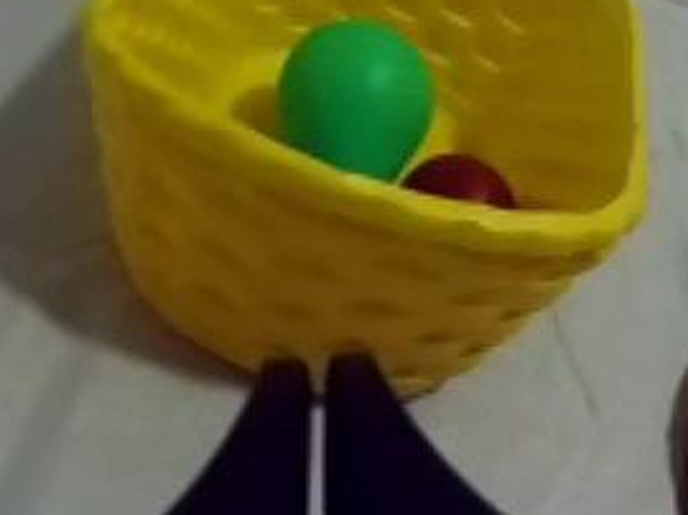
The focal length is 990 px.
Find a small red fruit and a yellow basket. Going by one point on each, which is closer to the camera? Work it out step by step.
Small red fruit: at (452, 166), depth ≈ 36.8 cm
Yellow basket: at (299, 261), depth ≈ 27.1 cm
Depths: 27.1 < 36.8
Closer to the camera: yellow basket
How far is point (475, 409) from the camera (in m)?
0.340
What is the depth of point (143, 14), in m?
0.335
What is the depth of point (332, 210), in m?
0.256
